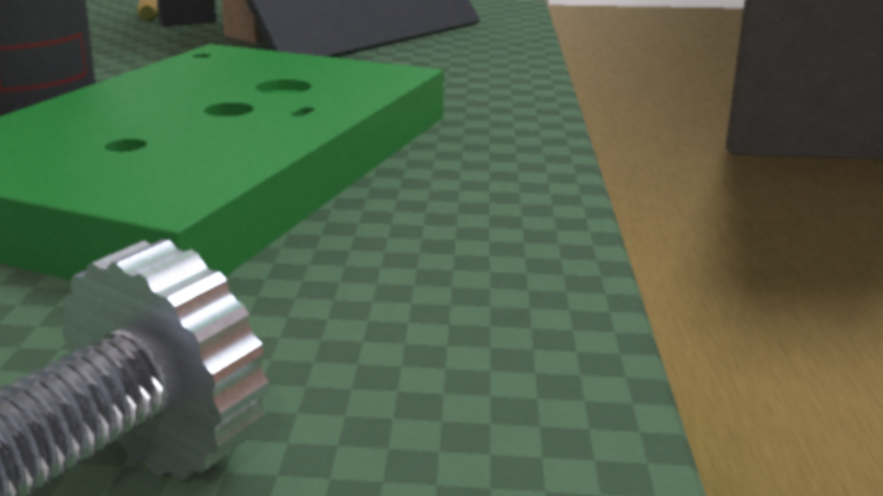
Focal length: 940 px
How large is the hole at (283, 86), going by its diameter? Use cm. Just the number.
2.4

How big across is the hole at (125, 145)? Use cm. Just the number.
1.4

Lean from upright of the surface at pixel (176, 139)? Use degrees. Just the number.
90

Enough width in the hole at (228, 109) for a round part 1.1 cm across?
Yes

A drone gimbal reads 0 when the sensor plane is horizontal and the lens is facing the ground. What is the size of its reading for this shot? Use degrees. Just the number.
65

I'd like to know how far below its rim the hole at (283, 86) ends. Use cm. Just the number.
0.5

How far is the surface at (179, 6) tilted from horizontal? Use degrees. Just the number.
90

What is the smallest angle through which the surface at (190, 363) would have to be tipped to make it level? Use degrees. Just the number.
90

